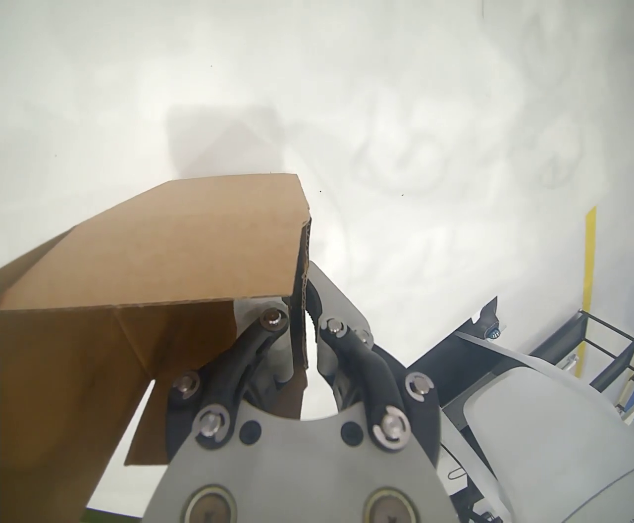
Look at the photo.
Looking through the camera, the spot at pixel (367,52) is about 14.5 cm away.
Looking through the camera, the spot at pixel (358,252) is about 20.9 cm away.
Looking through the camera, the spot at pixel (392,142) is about 17.6 cm away.
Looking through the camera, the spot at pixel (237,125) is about 14.3 cm away.
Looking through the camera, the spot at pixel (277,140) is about 15.3 cm away.
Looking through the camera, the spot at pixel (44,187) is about 12.7 cm away.
